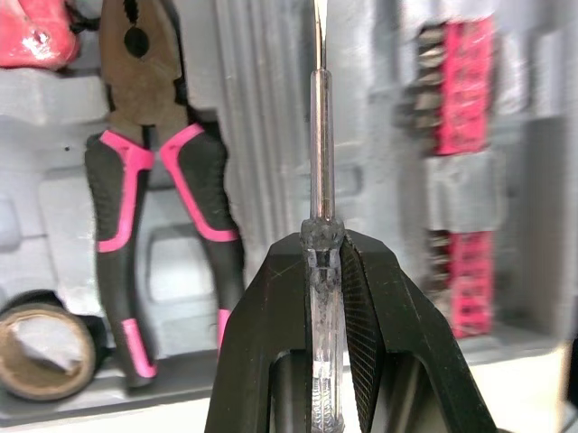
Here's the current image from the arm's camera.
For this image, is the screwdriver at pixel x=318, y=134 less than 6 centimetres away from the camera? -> No
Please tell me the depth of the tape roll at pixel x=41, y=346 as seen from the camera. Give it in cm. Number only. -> 14.1
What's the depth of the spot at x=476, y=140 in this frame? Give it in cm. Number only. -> 13.4
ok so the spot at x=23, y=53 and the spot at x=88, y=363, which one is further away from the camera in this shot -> spot at x=88, y=363
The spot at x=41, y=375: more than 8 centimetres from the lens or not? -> Yes
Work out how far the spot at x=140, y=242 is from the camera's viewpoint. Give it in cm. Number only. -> 13.7
